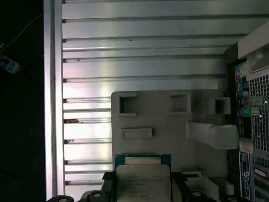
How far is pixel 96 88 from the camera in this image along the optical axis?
369 mm

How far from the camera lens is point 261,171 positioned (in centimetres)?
30.1

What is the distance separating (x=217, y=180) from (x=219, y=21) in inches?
12.08

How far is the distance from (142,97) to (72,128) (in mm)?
148

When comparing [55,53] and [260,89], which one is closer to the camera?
[260,89]

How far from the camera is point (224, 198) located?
104 mm

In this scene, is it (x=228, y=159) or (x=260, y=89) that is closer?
(x=260, y=89)

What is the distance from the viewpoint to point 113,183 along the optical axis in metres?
0.131

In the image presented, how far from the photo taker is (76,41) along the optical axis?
0.377 metres

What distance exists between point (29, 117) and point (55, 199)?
123.0cm

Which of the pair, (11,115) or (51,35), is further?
(11,115)

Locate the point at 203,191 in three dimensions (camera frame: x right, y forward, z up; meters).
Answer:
(0.131, 0.354, -0.171)

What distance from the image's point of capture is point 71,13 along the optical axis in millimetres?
378

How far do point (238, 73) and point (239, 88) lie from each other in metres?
0.027

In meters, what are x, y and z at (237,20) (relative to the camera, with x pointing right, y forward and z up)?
(0.206, 0.380, 0.159)

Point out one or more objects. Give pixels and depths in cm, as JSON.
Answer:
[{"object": "cpu", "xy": [144, 188], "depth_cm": 13.9}]

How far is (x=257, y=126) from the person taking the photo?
0.296 m

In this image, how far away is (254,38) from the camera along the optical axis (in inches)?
10.98
